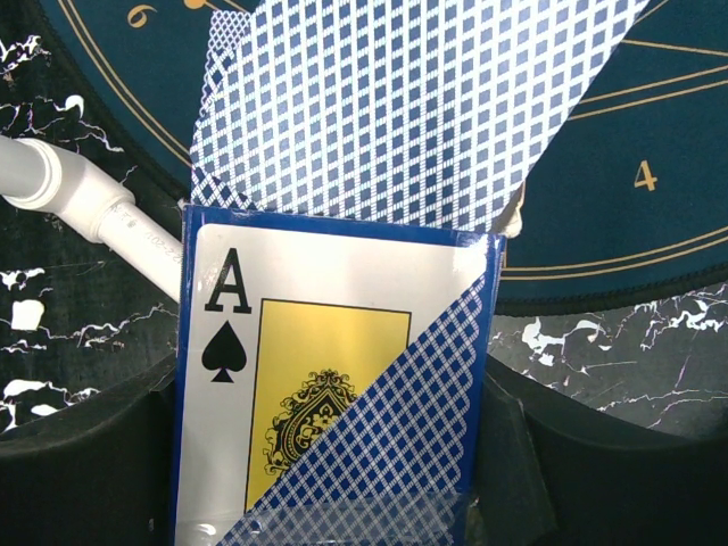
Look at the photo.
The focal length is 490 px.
### Which of point x=39, y=265 and point x=160, y=383 is at the greater distance from the camera?
point x=39, y=265

### Report the depth value at point x=129, y=267.
Looks like 271 millimetres.

### For this image, determine the depth of point x=366, y=521.
It's 100 millimetres away.

### What is the Euclidean distance between point x=175, y=425 and point x=39, y=265?
Approximately 233 millimetres.

### Please tell me the depth of point x=288, y=339 as seen from the camera.
Roughly 100 millimetres.

### What is the distance between point x=288, y=339 and point x=160, y=383, measured point to point?
I get 27 millimetres.

### Could you work out the distance between point x=366, y=521 and point x=129, y=267?
About 223 millimetres apart.

